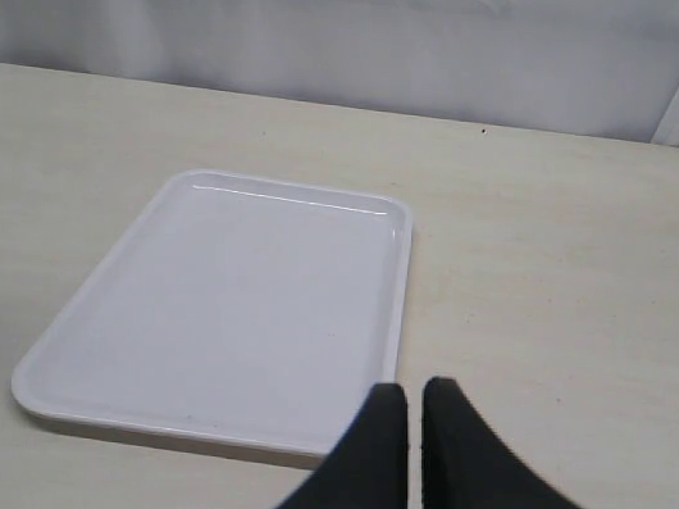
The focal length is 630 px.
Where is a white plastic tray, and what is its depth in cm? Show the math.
Location: (238, 321)
Edges: (81, 287), (398, 334)
Size in the image = √((398 - 81)² + (334 - 287)²) = 320 px
Real size ≈ 19.8 cm
Distance from the camera = focal length × real size / size in the image = 630 × 19.8 / 320 = 39.0 cm
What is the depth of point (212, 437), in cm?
31.8
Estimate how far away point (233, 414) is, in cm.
33.8
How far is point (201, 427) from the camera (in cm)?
32.3
